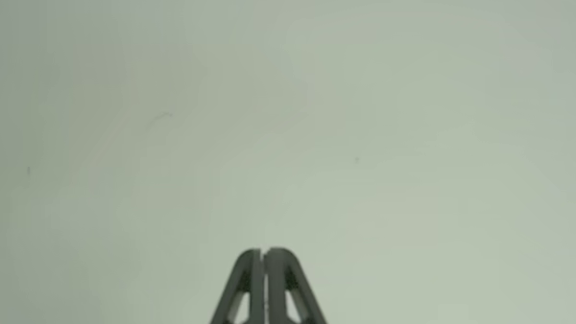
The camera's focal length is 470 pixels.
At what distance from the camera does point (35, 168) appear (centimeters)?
approx. 58.8 cm
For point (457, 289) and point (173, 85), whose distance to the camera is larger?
point (457, 289)
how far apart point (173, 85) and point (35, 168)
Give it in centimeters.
approx. 21.9 cm
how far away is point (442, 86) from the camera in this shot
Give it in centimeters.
approx. 56.7 cm
